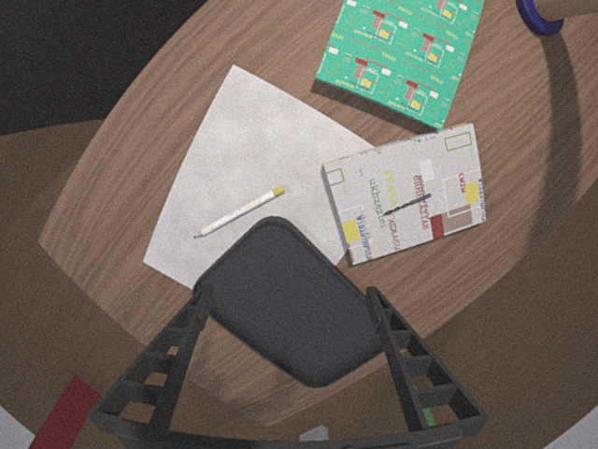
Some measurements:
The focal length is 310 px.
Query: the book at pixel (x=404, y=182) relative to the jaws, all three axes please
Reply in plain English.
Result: Looks like 14 centimetres to the right, 0 centimetres up and 22 centimetres forward.
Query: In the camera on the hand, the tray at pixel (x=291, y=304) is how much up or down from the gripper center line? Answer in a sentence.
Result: It's 18 centimetres down.
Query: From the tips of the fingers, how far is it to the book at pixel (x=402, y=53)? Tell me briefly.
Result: Roughly 30 centimetres.
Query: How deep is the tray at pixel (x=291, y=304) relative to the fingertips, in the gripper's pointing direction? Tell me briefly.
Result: About 24 centimetres.
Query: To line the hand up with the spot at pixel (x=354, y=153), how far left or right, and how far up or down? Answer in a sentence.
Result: The offset is 8 centimetres to the right and 3 centimetres up.
